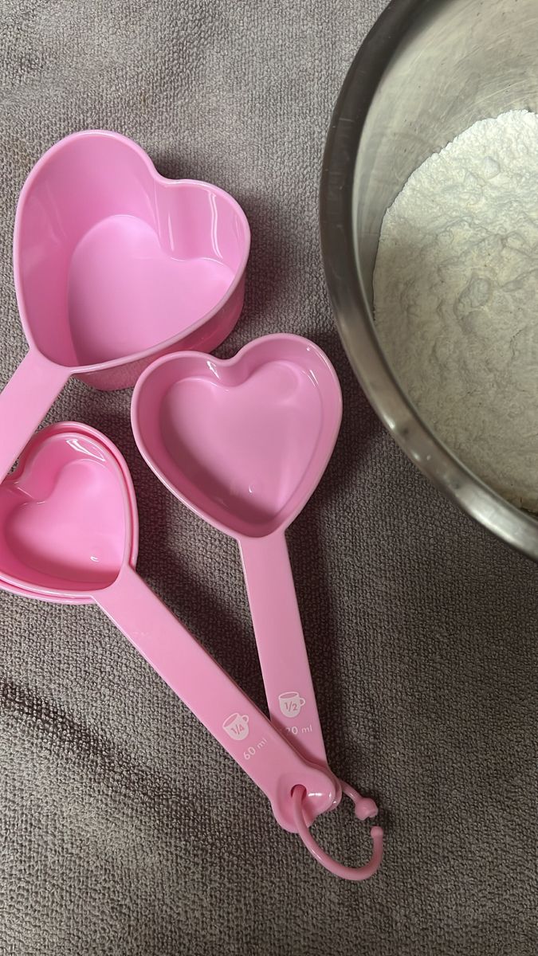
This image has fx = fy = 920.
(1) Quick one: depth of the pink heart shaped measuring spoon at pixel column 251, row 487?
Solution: 35.0 cm
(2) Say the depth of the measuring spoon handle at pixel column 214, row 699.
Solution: 32.7 cm
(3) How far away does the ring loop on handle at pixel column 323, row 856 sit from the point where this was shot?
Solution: 31.2 cm
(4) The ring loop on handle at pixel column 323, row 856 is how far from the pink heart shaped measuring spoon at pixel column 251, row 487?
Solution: 13.3 cm
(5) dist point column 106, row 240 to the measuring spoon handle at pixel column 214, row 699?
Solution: 18.6 cm
